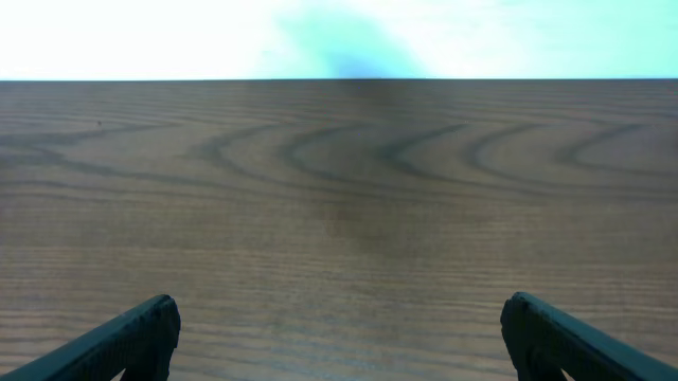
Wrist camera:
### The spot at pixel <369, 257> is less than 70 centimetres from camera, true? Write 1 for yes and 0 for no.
1

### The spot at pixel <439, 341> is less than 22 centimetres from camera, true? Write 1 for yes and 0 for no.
0

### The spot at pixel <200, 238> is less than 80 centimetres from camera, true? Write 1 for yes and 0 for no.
1

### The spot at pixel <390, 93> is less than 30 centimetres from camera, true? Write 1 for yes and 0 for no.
0

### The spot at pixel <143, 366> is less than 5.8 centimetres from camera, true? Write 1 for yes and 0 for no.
0

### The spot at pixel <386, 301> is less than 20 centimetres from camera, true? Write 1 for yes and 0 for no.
0

